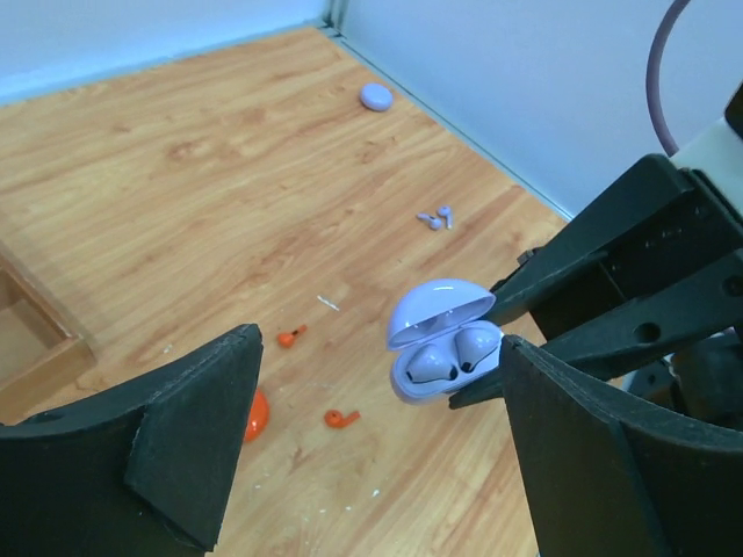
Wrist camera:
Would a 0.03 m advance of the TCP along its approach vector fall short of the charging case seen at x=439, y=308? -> no
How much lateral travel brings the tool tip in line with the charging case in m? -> right 0.023
